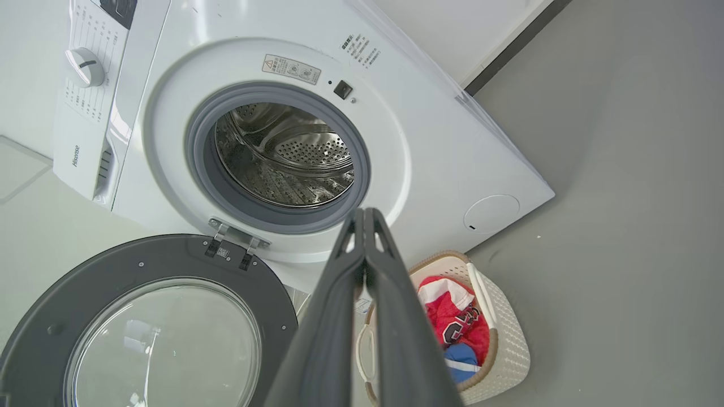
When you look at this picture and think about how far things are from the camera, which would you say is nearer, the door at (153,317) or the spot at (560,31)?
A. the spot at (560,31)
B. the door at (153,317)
B

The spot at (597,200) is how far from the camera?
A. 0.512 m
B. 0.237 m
A

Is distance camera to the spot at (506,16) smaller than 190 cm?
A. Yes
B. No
A

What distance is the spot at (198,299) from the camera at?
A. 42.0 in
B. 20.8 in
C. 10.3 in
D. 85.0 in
B

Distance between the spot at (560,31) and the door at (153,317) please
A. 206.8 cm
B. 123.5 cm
B

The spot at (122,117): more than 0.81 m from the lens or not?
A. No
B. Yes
A

